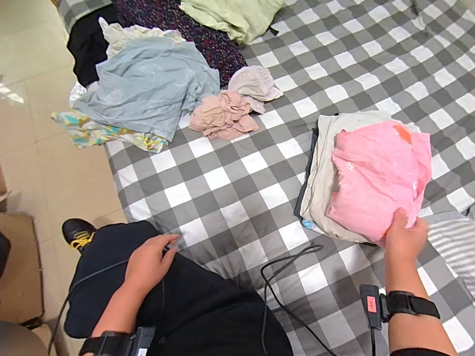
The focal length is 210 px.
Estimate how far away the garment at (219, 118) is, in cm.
62.3
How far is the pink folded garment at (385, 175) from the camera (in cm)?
47.6
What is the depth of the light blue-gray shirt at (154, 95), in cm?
63.1
